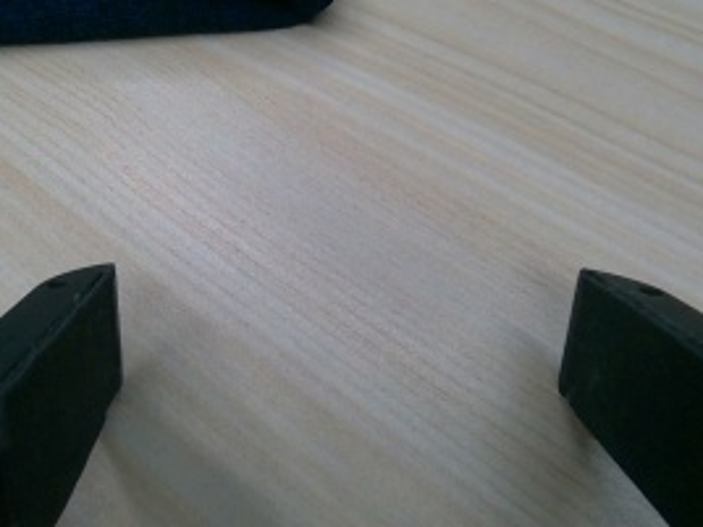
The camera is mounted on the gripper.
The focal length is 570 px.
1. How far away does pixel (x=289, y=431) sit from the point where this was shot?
Depth: 10.2 centimetres.
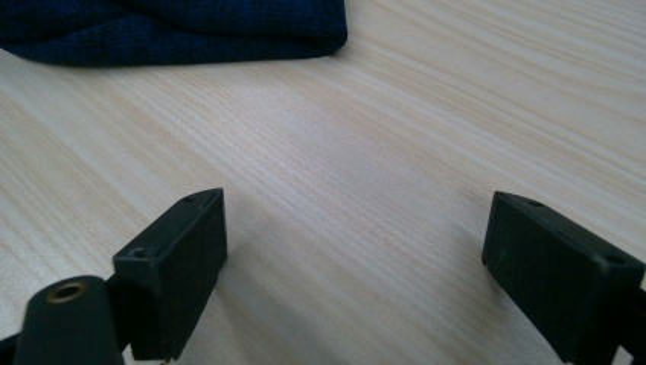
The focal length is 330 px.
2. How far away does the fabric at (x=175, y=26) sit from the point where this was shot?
Depth: 14.0 centimetres.
